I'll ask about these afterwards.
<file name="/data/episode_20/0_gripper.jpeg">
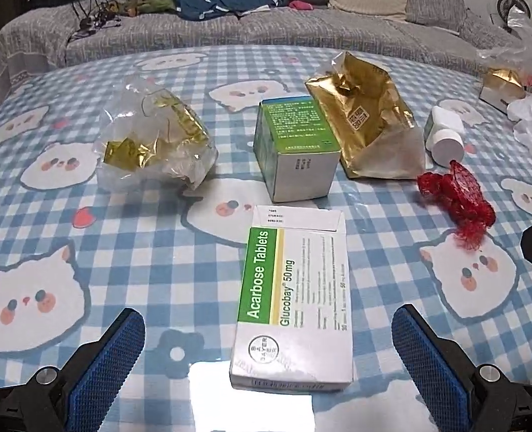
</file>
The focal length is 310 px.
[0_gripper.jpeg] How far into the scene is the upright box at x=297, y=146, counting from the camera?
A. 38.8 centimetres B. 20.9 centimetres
B.
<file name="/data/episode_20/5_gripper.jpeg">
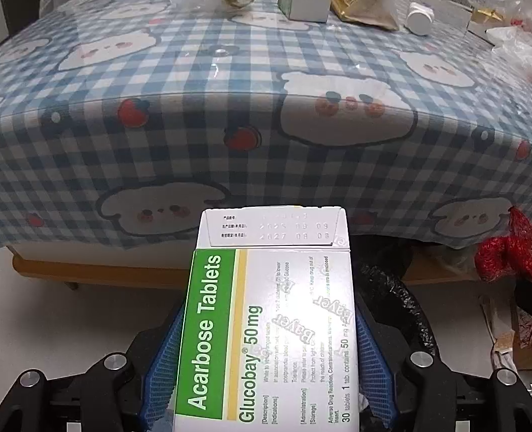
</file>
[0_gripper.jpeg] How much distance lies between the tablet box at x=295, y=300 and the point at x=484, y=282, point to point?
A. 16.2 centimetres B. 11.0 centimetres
A.
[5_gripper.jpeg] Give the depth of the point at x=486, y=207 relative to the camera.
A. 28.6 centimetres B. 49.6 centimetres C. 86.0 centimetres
A.
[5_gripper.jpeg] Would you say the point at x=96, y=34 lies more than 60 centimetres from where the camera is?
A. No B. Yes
A.
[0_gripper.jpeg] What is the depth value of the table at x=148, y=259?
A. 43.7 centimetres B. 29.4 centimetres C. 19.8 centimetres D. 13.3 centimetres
C.
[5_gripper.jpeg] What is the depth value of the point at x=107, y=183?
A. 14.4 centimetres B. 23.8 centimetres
B.
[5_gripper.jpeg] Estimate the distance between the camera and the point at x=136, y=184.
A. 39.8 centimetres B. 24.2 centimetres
B.
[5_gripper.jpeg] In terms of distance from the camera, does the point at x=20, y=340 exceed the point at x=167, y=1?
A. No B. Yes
B.
